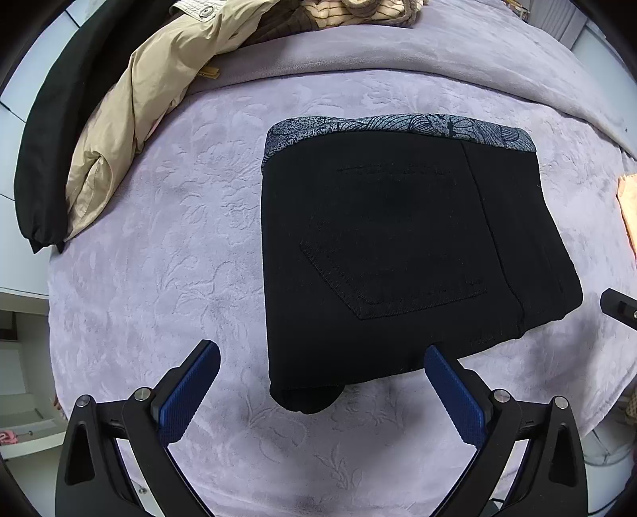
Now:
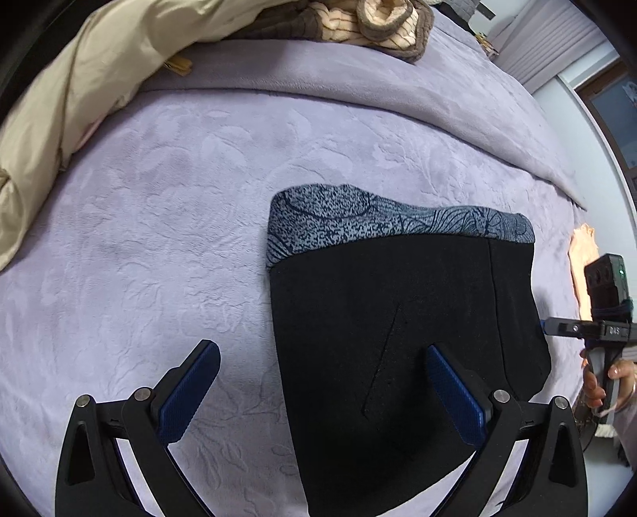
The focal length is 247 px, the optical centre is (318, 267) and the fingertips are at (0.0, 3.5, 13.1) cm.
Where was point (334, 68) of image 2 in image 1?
[325, 46]
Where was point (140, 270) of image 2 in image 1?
[194, 199]
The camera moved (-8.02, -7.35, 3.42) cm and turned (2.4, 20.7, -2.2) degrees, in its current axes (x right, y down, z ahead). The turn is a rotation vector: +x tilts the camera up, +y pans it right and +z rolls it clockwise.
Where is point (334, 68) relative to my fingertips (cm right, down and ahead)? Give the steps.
Match in image 1: (325, 46)
Lens distortion: significant, but it mostly cancels in the depth
Corrected for the turn = (325, 46) rotated by (-2.4, -20.7, 2.2) degrees = (243, 52)
Parallax in x = 243 − 334 = -91 px
Pixels from centre = 243 − 318 = -75 px
Depth = (focal length × move right − pixels from centre × move ahead) ÷ parallax = (247 × (-8.02) − (-75) × 3.42) ÷ (-91) = (-1980.94 − (-256.5)) ÷ (-91) = -1724.44 ÷ (-91) = 18.9 cm
Right of the camera ≈ 1.7 cm
Down from the camera ≈ -20.3 cm
From the fingertips = (right, down, depth) − fingertips = (1.7, -20.3, 18.9) − (0.0, 3.5, 13.1) = (1.7, -23.8, 5.8) cm
Would the fingertips close on that exact spot? no
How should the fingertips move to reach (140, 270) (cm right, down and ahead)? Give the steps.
Match in image 1: (194, 199)
Lens distortion: too large to triangulate
Estimated depth ≈ 13.7 cm
Right of the camera ≈ -12.2 cm
Down from the camera ≈ 0.2 cm
From the fingertips = (right, down, depth) − fingertips = (-12.2, 0.2, 13.7) − (0.0, 3.5, 13.1) = (-12.2, -3.3, 0.6) cm
Would the fingertips close on that exact spot? no
